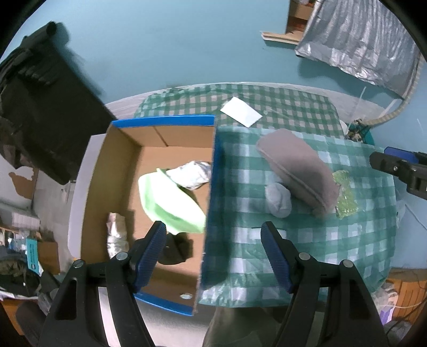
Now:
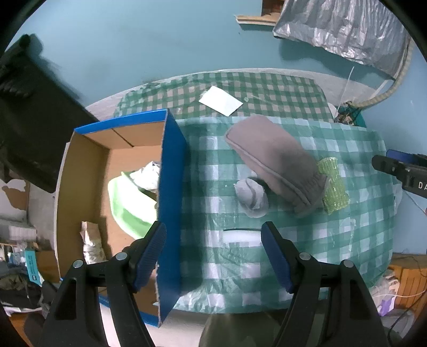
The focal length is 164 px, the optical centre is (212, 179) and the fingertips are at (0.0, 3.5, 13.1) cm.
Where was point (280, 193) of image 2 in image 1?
[302, 198]
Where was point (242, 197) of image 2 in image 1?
[272, 199]
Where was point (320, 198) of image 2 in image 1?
[334, 204]
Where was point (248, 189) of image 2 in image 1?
[277, 192]
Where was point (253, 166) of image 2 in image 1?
[280, 173]
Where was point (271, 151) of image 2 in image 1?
[296, 161]
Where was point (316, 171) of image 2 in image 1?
[331, 180]
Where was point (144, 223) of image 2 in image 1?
[176, 218]
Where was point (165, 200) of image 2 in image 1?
[211, 195]
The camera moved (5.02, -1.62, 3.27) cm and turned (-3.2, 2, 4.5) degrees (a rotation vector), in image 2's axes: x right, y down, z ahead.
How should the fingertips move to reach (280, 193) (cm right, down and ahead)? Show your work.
Match in image 1: (302, 198)
Lens distortion: too large to triangulate
Estimated depth ≈ 24.5 cm
Right of the camera ≈ 10.8 cm
Down from the camera ≈ 2.2 cm
From the fingertips = (right, down, depth) - fingertips = (10.8, 2.2, 24.5) - (0.0, 3.5, 13.1) = (10.8, -1.3, 11.4) cm
If I closed now, would that point be between the fingertips? no
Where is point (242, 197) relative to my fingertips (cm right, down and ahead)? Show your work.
Match in image 1: (272, 199)
Lens distortion: too large to triangulate
Estimated depth ≈ 24.0 cm
Right of the camera = (x - centre x) × depth / focal length = (242 - 212) × 24.0 / 164 = 4.4 cm
Down from the camera = (y - centre y) × depth / focal length = (197 - 179) × 24.0 / 164 = 2.6 cm
From the fingertips = (right, down, depth) - fingertips = (4.4, 2.6, 24.0) - (0.0, 3.5, 13.1) = (4.4, -0.9, 10.9) cm
If I closed now, would that point be between the fingertips? no
